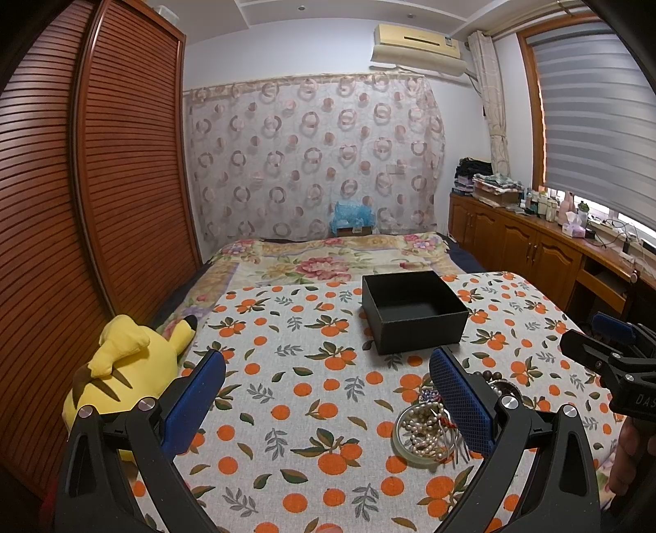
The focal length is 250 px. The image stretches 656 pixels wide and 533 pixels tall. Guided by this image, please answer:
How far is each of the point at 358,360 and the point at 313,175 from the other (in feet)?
6.583

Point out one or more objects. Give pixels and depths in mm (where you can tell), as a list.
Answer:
- floral bedspread [328,258]: 1367 mm
- brown louvred wardrobe [82,185]
- yellow plush toy [123,369]: 404 mm

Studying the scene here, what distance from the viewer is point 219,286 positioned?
100.9cm

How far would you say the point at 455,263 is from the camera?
1.236 meters

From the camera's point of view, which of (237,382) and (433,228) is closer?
(237,382)

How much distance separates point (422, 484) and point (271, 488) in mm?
138

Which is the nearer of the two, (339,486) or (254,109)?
(339,486)

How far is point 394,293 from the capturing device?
0.418 meters

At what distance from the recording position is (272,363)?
318 millimetres

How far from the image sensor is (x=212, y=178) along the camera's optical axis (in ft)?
6.444

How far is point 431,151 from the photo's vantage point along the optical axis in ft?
6.366

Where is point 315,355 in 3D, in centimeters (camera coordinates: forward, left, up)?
(33.0, 1.7, -10.3)

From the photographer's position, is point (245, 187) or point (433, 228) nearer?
point (245, 187)

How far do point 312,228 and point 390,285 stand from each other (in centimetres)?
191.0

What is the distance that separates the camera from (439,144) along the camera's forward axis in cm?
191.4

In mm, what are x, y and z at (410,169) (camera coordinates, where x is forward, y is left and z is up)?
(2023, -740, 975)

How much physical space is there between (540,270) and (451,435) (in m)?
1.493

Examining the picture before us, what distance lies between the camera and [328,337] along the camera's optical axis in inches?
14.33
